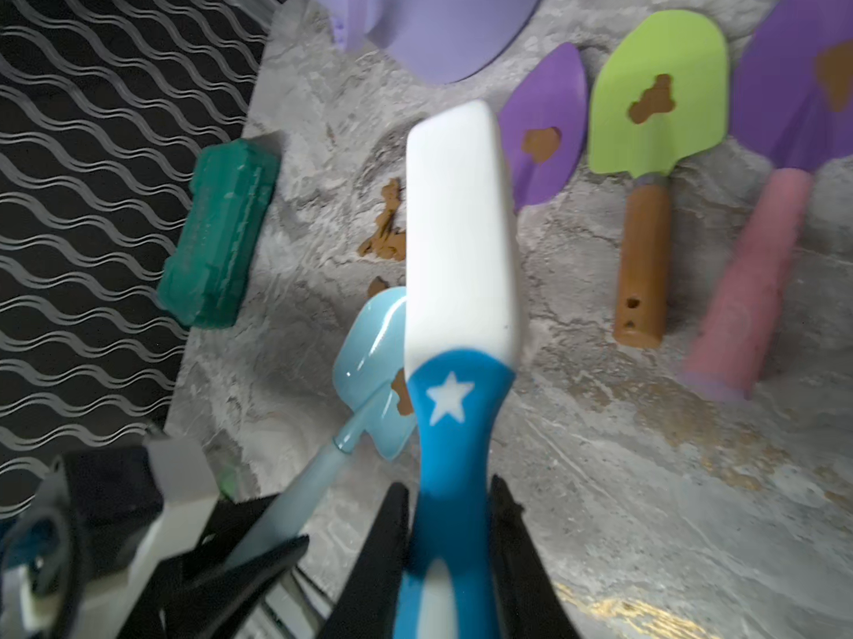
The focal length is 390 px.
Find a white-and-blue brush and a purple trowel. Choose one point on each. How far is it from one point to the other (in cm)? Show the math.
White-and-blue brush: pixel (463, 327), depth ≈ 10.1 cm
Purple trowel: pixel (544, 115), depth ≈ 27.7 cm
Offset across the image ≈ 13.9 cm
Depth offset = 27.7 − 10.1 = 17.6 cm
Straight-line distance = √(offset across the image² + depth offset²) = √(13.9² + 17.6²) = 22.4 cm
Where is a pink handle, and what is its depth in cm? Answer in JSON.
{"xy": [726, 358], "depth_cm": 16.0}
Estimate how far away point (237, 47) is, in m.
0.723
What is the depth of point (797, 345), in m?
0.174
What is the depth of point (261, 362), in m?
0.463
